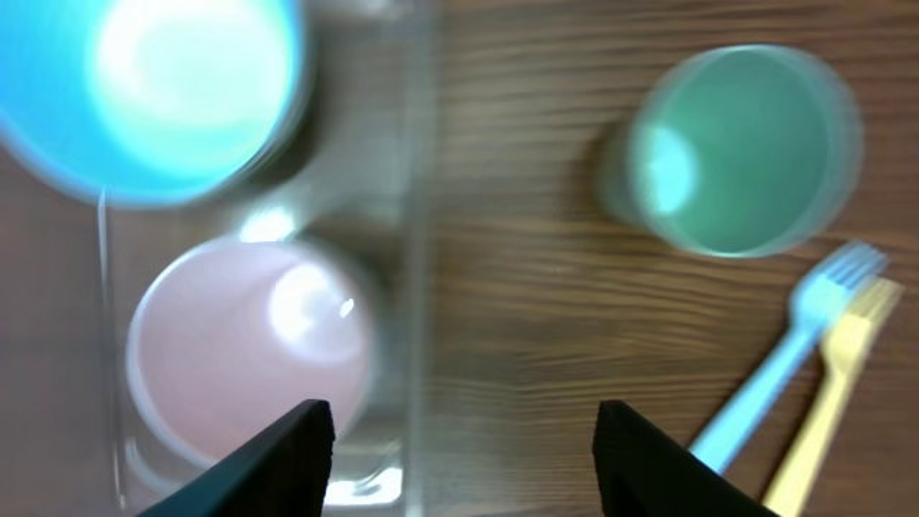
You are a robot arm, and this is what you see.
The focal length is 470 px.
To put the blue bowl seen at (154, 88) at the image centre by turning the camera, should the camera turn left or right? -> left
If the green cup seen at (733, 162) slid a bit leftward in the camera's view, would the room between it and the gripper become smaller or larger? -> smaller
Does the green cup seen at (733, 162) lie within pixel columns 0 to width / 2? -> no
